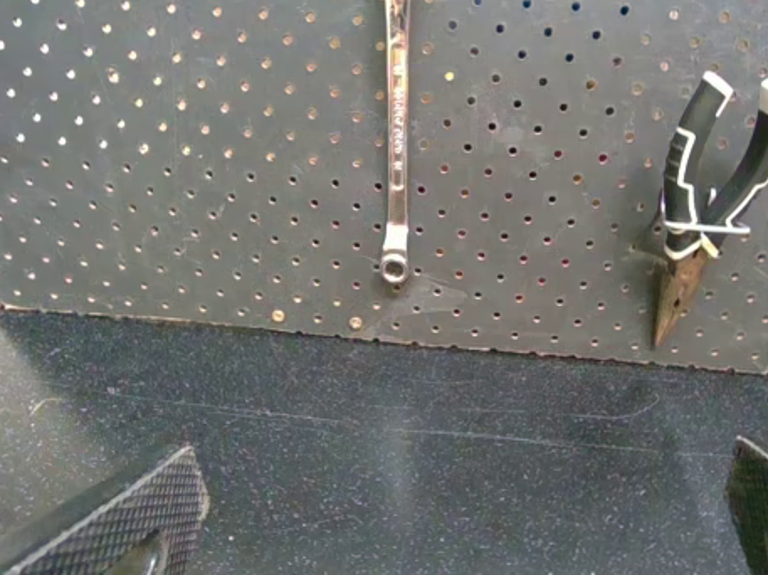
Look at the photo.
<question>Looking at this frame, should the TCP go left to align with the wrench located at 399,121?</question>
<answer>yes</answer>
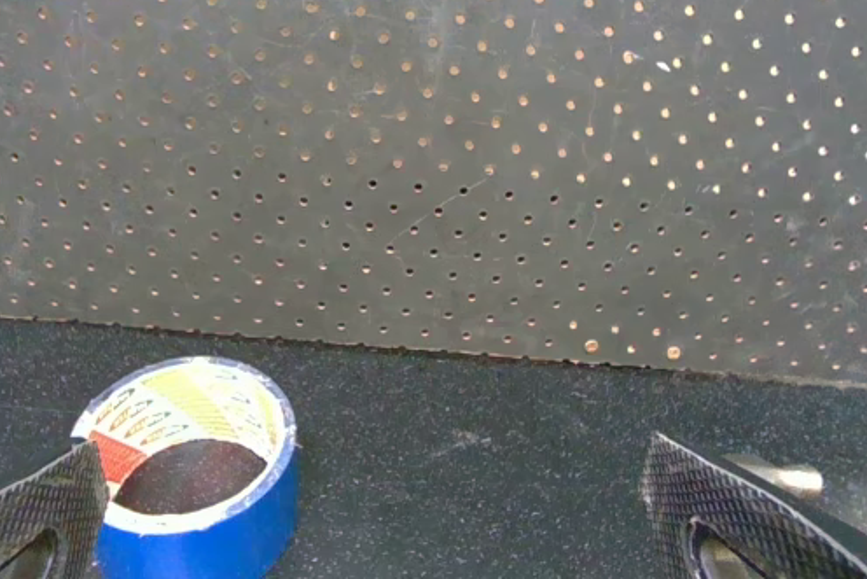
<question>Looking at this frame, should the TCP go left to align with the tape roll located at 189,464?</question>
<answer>yes</answer>
